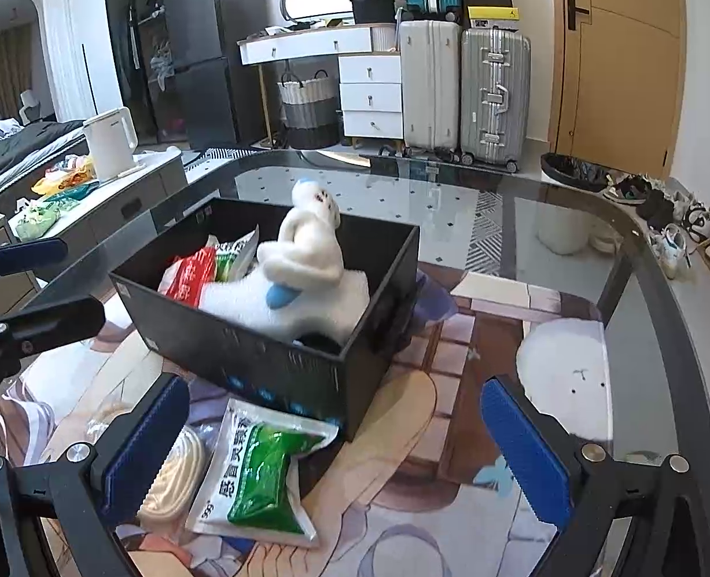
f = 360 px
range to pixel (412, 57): 146 centimeters
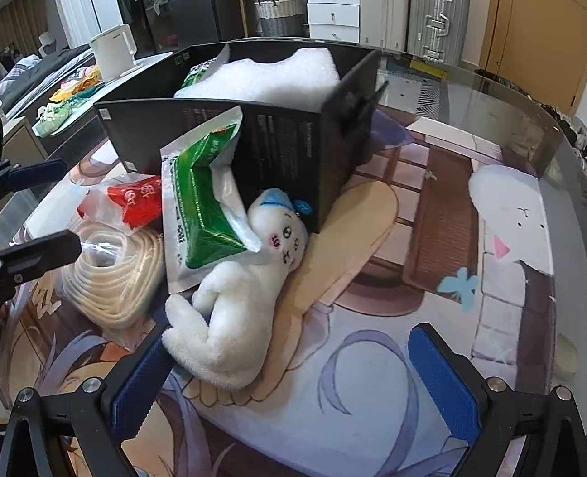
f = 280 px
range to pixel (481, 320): 12 centimeters
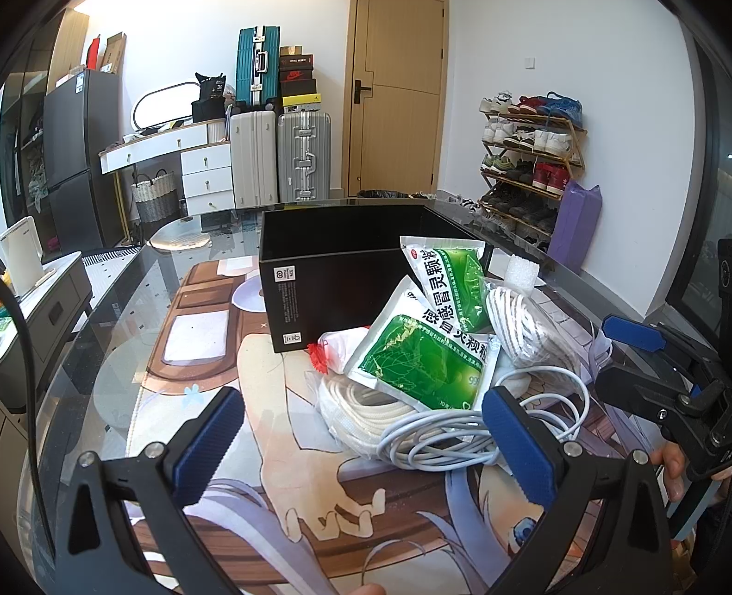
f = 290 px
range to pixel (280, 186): 169 centimeters
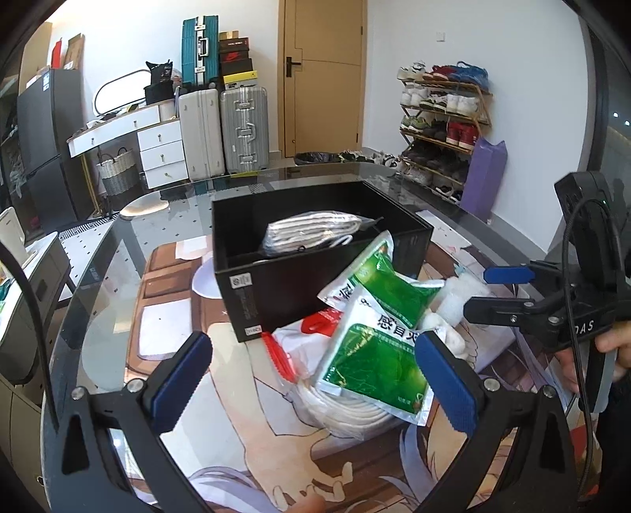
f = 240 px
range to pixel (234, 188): 47 centimeters
